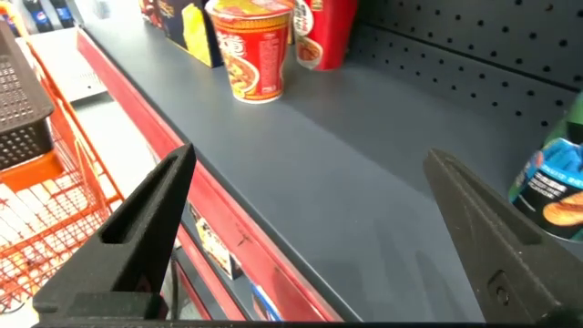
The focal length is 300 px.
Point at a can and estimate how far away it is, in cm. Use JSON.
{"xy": [322, 16], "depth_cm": 34.0}
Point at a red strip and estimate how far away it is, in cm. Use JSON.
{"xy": [270, 270], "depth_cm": 21.9}
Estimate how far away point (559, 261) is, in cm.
7.1
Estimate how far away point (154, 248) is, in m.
0.083
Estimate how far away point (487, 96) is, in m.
0.308
